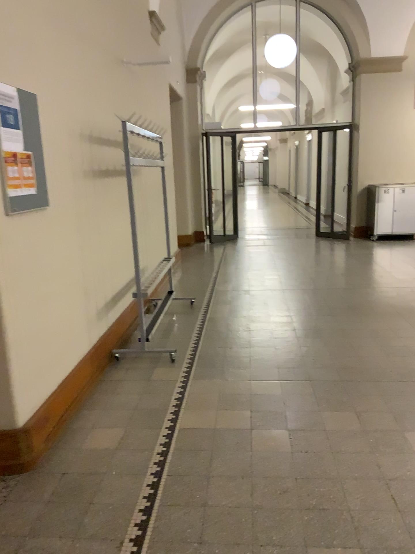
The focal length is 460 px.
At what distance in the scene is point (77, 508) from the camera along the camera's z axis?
6.48ft

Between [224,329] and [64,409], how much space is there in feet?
5.85

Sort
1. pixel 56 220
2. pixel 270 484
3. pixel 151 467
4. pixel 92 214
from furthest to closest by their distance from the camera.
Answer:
pixel 92 214 → pixel 56 220 → pixel 151 467 → pixel 270 484

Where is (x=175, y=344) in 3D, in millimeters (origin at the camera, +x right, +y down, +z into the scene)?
(-261, 605, 3812)

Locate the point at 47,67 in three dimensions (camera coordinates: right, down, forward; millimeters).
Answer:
(-894, -1144, 2590)

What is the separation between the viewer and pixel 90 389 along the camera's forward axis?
3.07m

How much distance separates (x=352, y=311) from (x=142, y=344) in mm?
2056

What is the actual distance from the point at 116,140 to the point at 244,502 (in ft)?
9.77

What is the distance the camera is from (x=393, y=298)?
477 cm

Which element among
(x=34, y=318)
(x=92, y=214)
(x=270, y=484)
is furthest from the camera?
(x=92, y=214)

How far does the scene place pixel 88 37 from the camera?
10.8 ft

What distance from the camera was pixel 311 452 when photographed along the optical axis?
2.30m

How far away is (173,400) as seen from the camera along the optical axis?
9.47 ft

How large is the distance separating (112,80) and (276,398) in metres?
2.86

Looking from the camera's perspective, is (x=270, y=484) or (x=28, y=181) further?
(x=28, y=181)

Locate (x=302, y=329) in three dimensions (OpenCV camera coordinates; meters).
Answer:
(0.84, 0.51, 4.03)

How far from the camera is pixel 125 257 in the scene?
4.31 metres

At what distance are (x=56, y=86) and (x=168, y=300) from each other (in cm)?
271

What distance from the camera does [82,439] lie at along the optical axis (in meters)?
2.50

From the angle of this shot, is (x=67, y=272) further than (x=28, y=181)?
Yes

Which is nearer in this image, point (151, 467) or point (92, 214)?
point (151, 467)

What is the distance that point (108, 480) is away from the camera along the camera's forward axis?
2.15 m

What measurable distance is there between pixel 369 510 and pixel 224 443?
77cm
